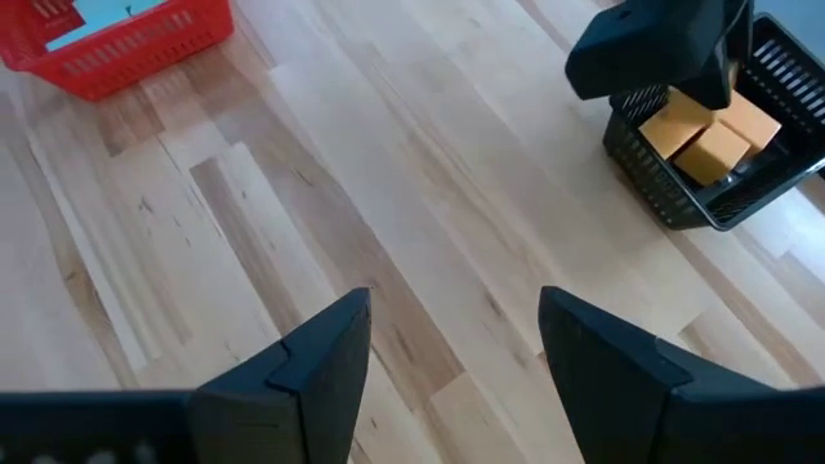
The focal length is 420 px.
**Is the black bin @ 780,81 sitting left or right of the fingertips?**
right

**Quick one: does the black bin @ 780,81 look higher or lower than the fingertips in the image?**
higher

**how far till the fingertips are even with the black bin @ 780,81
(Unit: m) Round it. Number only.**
0.25

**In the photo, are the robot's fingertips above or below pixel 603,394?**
above

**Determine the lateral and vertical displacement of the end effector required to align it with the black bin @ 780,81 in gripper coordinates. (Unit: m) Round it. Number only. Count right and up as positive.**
[0.27, 0.05]

